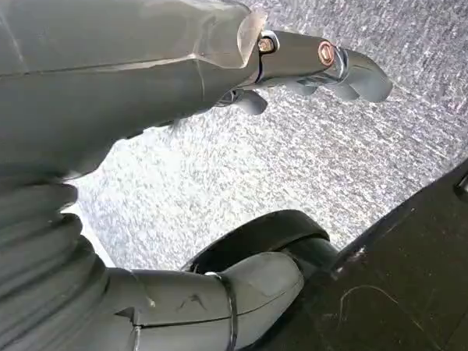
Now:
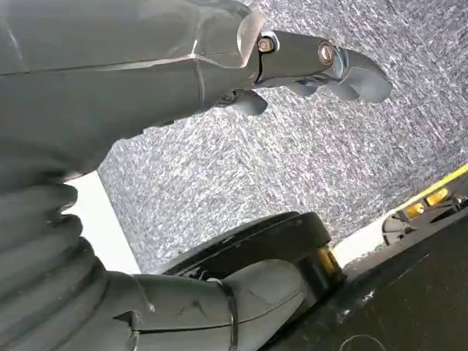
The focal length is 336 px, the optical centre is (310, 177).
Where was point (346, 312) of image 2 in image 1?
[339, 270]
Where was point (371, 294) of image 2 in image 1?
[362, 250]
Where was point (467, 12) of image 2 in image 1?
[420, 43]
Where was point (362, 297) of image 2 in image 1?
[353, 254]
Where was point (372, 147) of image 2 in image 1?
[384, 188]
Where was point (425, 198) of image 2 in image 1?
hidden
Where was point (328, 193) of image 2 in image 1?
hidden
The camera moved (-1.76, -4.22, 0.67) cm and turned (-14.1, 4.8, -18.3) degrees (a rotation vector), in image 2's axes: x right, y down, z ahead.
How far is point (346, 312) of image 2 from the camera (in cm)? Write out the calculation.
Match in image 1: (339, 270)
Lens distortion: small
Corrected for the turn = (339, 270) rotated by (14.1, -4.8, 18.3) degrees = (294, 186)
Parallax in y = 186 - 312 = -126 px
Pixels from centre = 186 - 177 = 9 px
Depth = (focal length · move down - pixels from centre · move ahead) / parallax = (336 · (-4.22) - 9 · 0.67) / (-126) = (-1417.92 - 6.03) / (-126) = -1423.95 / (-126) = 11.3 cm
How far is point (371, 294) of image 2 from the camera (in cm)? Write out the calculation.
Match in image 1: (362, 250)
Lens distortion: small
Corrected for the turn = (362, 250) rotated by (14.1, -4.8, 18.3) degrees = (321, 175)
Parallax in y = 175 - 294 = -119 px
Pixels from centre = 175 - 177 = -2 px
Depth = (focal length · move down - pixels from centre · move ahead) / parallax = (336 · (-4.22) - (-2) · 0.67) / (-119) = (-1417.92 - (-1.34)) / (-119) = -1416.58 / (-119) = 11.9 cm
